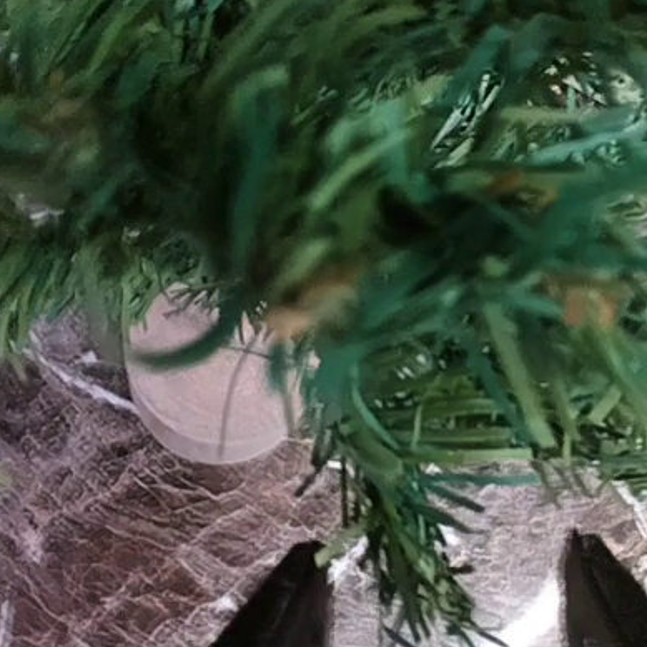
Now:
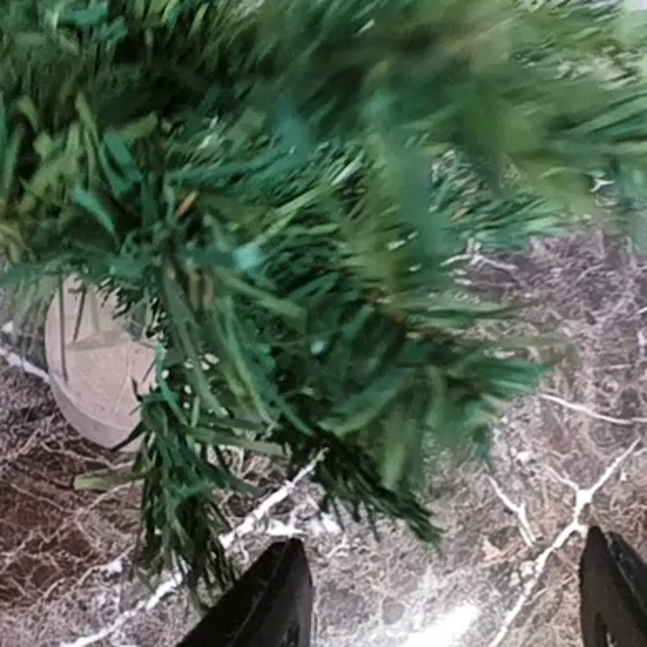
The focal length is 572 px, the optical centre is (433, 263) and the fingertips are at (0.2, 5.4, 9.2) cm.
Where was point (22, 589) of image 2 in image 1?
[125, 634]
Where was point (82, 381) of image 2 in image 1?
[178, 403]
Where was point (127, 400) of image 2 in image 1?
[229, 412]
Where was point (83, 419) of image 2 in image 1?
[185, 443]
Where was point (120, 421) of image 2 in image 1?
[227, 437]
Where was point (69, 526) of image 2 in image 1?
[171, 564]
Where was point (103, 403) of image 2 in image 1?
[206, 421]
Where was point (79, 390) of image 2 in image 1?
[175, 413]
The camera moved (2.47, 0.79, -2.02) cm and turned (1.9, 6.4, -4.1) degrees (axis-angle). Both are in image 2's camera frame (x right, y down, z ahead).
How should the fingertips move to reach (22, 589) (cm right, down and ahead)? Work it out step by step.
Same point in image 1: (125, 634)
Lens distortion: too large to triangulate
Depth ≈ 19.3 cm
Right of the camera ≈ -19.8 cm
Down from the camera ≈ 15.7 cm
From the fingertips = (right, down, depth) - fingertips = (-19.8, 15.7, 19.3) - (0.2, 5.4, 9.2) = (-20.0, 10.3, 10.1) cm
Is that point where the fingertips would close? no
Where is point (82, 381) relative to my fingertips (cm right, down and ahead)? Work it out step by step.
Same point in image 1: (178, 403)
Lens distortion: too large to triangulate
Depth ≈ 22.5 cm
Right of the camera ≈ -16.2 cm
Down from the camera ≈ 5.4 cm
From the fingertips = (right, down, depth) - fingertips = (-16.2, 5.4, 22.5) - (0.2, 5.4, 9.2) = (-16.4, 0.0, 13.3) cm
Is that point where the fingertips would close? no
